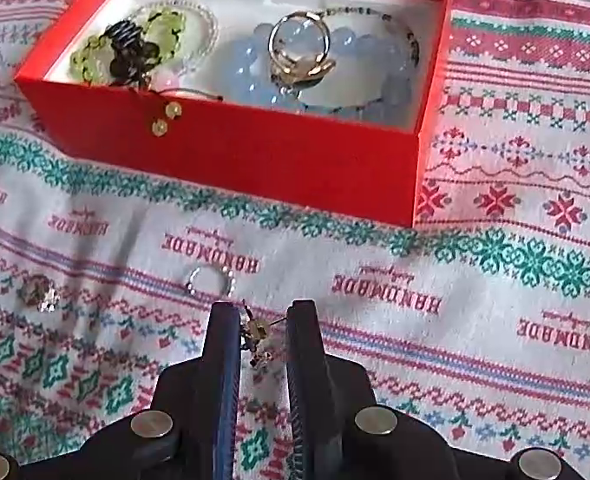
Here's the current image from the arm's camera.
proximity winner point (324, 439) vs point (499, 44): point (324, 439)
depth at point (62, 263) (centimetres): 22.8
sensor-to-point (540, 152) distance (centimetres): 21.5
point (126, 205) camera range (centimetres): 23.0
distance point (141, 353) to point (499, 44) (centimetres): 22.4
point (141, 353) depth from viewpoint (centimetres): 19.6
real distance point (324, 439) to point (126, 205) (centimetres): 17.8
